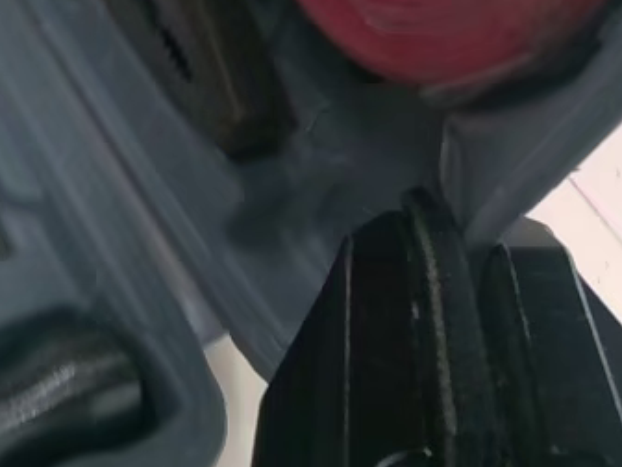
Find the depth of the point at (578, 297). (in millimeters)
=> 68 mm
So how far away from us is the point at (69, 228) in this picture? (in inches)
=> 5 in
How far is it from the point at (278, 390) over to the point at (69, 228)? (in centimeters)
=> 7 cm
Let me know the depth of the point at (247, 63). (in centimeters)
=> 10 cm
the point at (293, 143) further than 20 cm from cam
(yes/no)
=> No
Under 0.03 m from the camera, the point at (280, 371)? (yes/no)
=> No
